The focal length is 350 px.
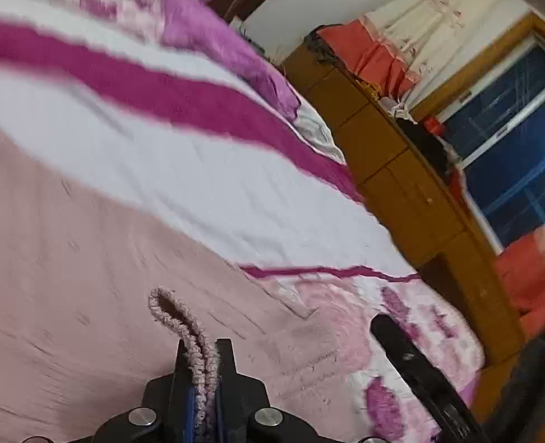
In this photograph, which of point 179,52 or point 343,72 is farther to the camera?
point 343,72

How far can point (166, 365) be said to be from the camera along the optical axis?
20.7cm

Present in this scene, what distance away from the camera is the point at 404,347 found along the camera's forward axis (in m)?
0.19

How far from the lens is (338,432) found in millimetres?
276

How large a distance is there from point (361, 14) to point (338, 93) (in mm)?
820

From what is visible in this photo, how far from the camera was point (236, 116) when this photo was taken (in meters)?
0.54

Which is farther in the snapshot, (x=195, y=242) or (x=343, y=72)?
(x=343, y=72)

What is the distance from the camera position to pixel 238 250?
0.35 m

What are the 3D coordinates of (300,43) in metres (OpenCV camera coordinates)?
(0.247, -1.270, 2.233)

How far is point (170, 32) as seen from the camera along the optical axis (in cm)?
61.4

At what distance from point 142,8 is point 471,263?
5.074 ft

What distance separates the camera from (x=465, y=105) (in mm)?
2003

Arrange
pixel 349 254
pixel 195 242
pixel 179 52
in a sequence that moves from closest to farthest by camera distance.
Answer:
pixel 195 242 → pixel 349 254 → pixel 179 52

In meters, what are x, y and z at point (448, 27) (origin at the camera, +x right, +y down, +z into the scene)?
(1.290, -1.362, 1.904)

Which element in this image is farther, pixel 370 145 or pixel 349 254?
pixel 370 145

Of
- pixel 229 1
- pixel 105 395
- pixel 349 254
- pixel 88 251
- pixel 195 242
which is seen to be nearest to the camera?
pixel 105 395

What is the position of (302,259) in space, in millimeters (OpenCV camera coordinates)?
(37, 45, 416)

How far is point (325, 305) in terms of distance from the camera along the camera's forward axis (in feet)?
1.26

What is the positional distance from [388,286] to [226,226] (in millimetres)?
352

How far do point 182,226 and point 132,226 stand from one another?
0.188ft

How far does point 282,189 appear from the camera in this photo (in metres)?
0.48

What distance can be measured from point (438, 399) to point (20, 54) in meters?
0.50

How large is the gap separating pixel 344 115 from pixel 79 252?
191.0 centimetres
